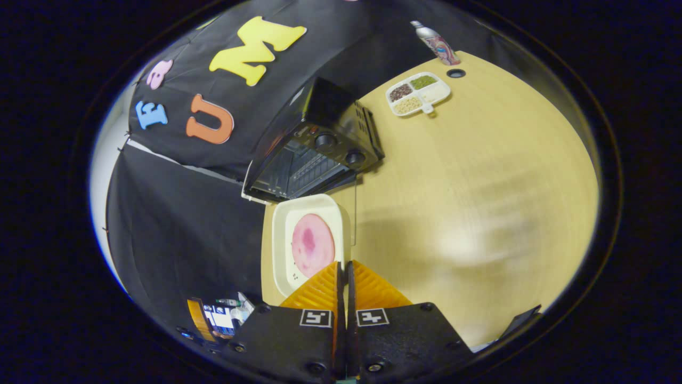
> The spot at pixel (379, 196) is how far from the spot at pixel (256, 229)? Give it in millimeters. A rough figure will do. Number only.
1104
> Estimate the camera's range to the spot at pixel (256, 229). Give it in millimeters. A rough figure will do. Number only.
1139
> What's the z-distance of the spot at pixel (203, 185) from the camera? Give it in millimeters. A rough figure will do. Number only.
863
> What's the distance from my viewpoint to the spot at pixel (419, 205)? Give it in millimeters. A rough figure will do. Number only.
278
> Need depth of the spot at pixel (295, 224) from the camera. Give it in millimeters. A rough figure will do. Number only.
228
